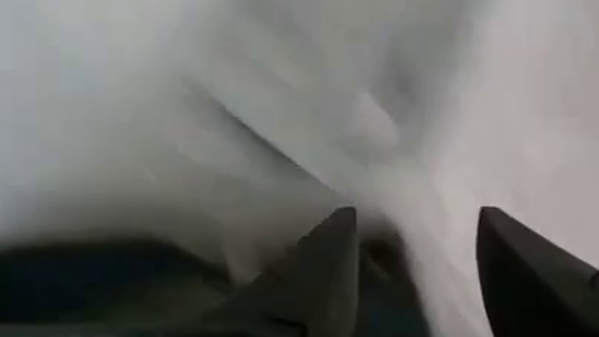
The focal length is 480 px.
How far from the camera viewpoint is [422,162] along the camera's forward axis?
226mm

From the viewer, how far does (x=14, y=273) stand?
23.6 cm

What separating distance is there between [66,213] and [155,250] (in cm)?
4.1

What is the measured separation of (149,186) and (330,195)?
0.265 feet

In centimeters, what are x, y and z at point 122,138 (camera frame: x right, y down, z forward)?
(-7.6, -1.3, 22.4)

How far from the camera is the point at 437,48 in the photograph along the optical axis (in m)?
0.22

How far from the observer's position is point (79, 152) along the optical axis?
0.739ft

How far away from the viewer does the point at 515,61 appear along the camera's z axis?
21.9cm

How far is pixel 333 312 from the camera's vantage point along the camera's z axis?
2.97 inches

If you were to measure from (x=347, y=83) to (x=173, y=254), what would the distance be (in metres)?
0.12

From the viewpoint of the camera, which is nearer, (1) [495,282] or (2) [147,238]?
(1) [495,282]

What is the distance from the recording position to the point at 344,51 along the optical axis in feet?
0.71

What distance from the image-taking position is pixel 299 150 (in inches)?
8.79

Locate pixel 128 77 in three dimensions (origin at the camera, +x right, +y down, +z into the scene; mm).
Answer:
(-73, -40, 220)

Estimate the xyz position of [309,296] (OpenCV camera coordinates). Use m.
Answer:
(0.002, 0.017, 0.067)

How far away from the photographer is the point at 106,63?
21.9 centimetres

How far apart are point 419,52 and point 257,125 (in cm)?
8.2

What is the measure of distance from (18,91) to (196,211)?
0.09 metres

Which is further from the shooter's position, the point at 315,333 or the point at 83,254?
the point at 83,254

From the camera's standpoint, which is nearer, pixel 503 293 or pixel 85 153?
pixel 503 293
